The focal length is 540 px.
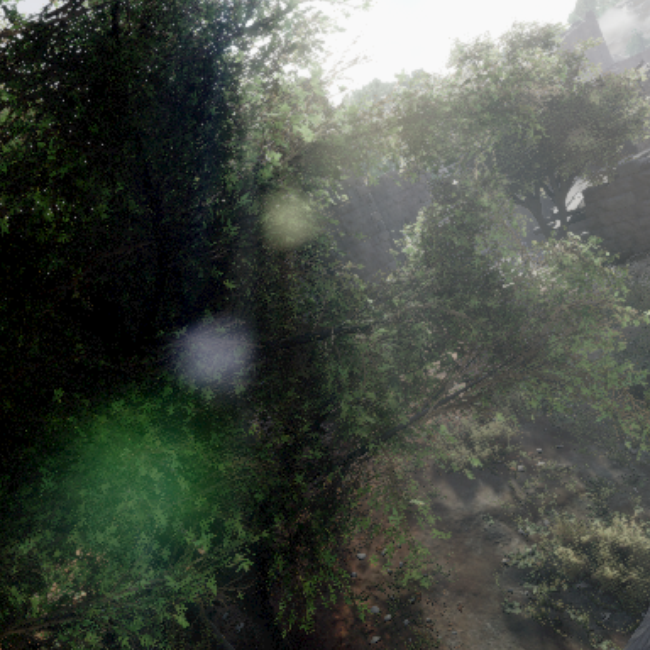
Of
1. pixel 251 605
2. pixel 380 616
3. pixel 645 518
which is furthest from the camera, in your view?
pixel 645 518

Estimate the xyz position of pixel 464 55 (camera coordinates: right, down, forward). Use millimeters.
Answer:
(3696, -7400, 14716)

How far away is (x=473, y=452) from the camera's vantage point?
29.8 ft

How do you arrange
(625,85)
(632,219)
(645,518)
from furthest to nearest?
1. (632,219)
2. (625,85)
3. (645,518)

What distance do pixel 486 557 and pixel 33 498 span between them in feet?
20.3

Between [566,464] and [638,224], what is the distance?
36.6ft

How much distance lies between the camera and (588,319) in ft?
11.1

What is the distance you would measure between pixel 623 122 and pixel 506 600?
15048 millimetres

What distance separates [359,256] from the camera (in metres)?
21.0

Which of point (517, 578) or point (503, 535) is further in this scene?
point (503, 535)

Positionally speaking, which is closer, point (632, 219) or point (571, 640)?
point (571, 640)

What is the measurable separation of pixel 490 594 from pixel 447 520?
3.95 feet

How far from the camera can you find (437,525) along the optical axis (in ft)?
26.1

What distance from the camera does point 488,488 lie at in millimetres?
8363

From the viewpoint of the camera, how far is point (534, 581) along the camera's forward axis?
693 centimetres

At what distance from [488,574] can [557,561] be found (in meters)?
0.83

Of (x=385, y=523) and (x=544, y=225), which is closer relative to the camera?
(x=385, y=523)

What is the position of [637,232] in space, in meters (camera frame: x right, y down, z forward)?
(8.94, -2.81, 16.94)

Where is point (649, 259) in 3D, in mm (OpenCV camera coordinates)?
(8752, -1914, 16099)

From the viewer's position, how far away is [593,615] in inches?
257

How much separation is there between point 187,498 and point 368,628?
163 inches

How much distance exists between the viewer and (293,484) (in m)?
3.83

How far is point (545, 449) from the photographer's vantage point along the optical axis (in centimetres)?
884
